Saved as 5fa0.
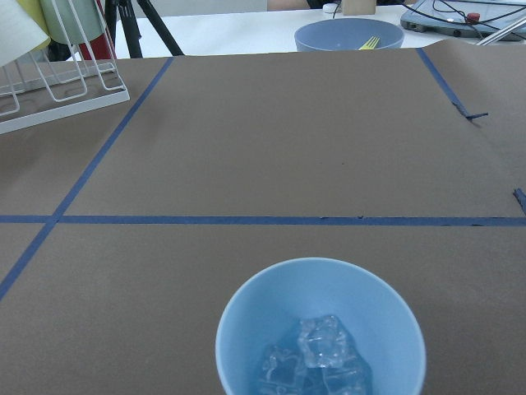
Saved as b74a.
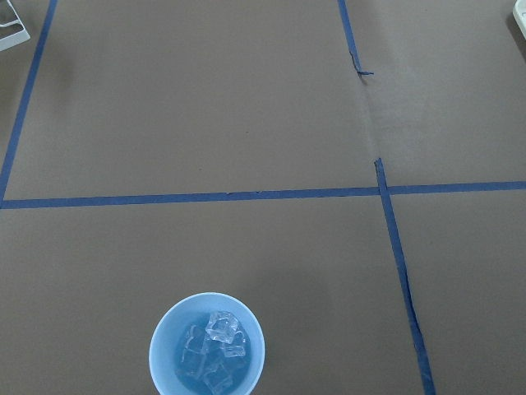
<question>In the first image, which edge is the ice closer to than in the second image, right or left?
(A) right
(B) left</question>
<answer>(A) right</answer>
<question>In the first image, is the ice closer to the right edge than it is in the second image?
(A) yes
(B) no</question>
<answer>(A) yes</answer>
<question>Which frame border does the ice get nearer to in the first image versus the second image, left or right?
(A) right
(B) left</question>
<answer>(A) right</answer>
